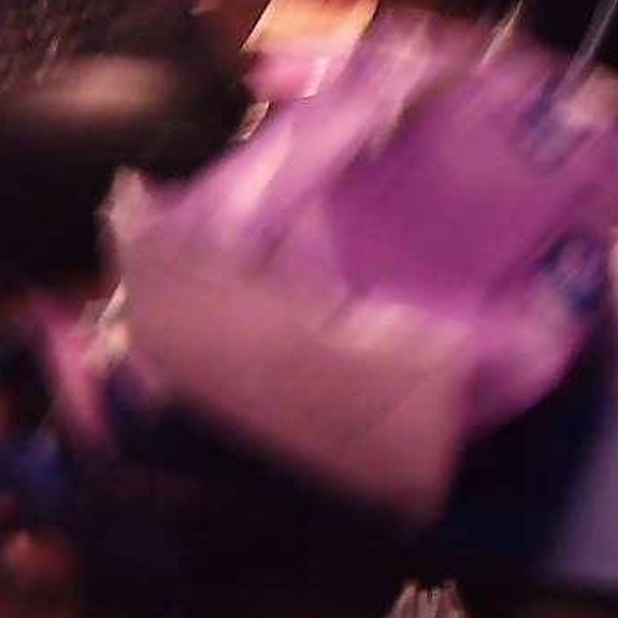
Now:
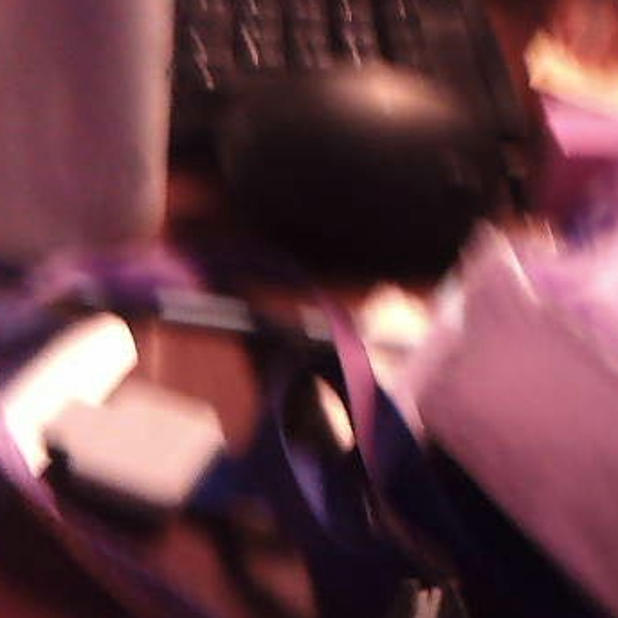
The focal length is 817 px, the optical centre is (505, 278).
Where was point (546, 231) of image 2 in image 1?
hidden
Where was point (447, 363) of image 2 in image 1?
[130, 314]
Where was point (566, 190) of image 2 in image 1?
hidden
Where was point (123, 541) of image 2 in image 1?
out of view
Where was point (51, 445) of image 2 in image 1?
out of view
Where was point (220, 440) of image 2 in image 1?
out of view
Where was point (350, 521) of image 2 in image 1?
[92, 490]
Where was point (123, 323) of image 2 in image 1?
out of view
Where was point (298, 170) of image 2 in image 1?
out of view
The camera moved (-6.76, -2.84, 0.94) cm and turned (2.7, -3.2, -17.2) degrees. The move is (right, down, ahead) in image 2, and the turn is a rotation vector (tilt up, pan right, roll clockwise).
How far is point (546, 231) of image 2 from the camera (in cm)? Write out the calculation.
In image 1: hidden, so can't triangulate
Estimated depth ≈ 30.4 cm
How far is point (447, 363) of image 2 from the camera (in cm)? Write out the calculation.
In image 1: (130, 314)
Lens distortion: small
Without the rotation = (130, 314) rotated by (-2.7, 3.2, 17.2) degrees = (184, 247)
Shift in x = 184 - 447 = -263 px
Pixels from centre = 184 - 505 = -321 px
Depth = (focal length * move right - pixels from centre * move ahead) / shift = (817 * (-6.76) - (-321) * 0.94) / (-263) = (-5522.92 - (-301.74)) / (-263) = -5221.18 / (-263) = 19.9 cm
